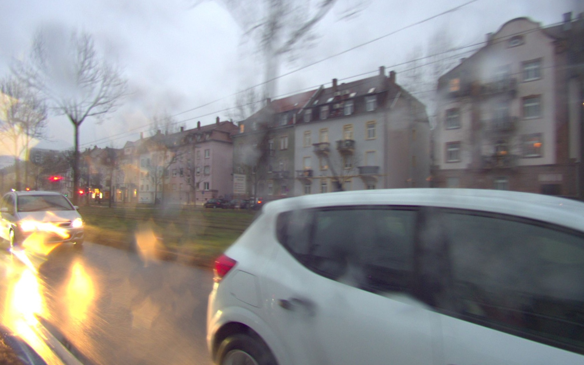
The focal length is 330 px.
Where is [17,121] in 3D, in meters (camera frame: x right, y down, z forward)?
(-17.48, -3.75, 20.88)

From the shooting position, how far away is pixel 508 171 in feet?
102

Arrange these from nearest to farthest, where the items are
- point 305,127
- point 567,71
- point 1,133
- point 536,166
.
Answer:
point 567,71 < point 1,133 < point 536,166 < point 305,127

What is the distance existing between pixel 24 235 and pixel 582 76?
1207cm

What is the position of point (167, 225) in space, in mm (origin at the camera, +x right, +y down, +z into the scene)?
(-5719, 1912, 15130)

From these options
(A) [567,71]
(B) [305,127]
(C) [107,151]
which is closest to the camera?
(A) [567,71]

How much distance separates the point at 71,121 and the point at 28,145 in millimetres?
13794

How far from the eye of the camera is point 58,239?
943 cm

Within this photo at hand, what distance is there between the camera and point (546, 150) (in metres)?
29.5

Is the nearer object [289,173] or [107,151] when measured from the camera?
[107,151]

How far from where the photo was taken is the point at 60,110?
1655 centimetres

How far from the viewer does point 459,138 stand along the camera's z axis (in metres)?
34.4

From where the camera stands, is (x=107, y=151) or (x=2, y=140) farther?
(x=107, y=151)

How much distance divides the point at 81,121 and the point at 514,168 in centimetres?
3359

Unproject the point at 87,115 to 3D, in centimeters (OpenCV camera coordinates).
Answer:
(-1019, -325, 1636)

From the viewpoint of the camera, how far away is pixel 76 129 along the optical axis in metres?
16.1

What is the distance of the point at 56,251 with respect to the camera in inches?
363

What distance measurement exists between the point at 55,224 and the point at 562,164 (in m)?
35.7

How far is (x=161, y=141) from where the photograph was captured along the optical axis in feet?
104

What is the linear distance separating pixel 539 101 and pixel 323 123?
23.7 metres

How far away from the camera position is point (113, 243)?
971 cm

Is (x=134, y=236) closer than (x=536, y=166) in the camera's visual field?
Yes

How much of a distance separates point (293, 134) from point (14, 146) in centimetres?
3268
